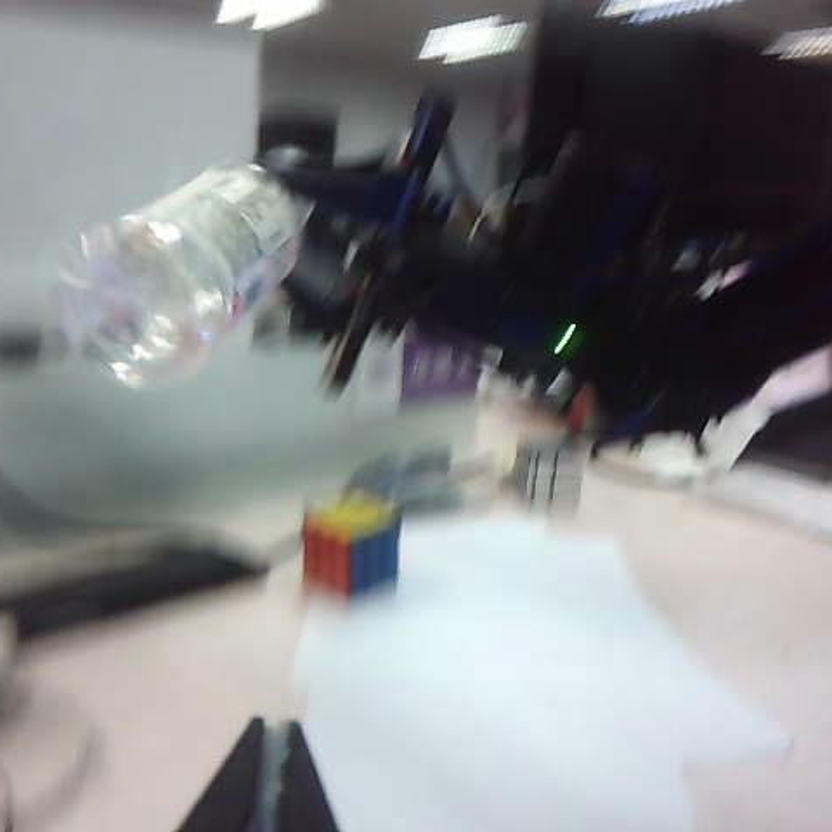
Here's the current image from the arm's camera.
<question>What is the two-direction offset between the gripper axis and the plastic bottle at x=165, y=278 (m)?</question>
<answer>left: 0.068 meters / down: 0.025 meters</answer>
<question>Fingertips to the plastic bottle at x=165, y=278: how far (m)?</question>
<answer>0.250 meters</answer>
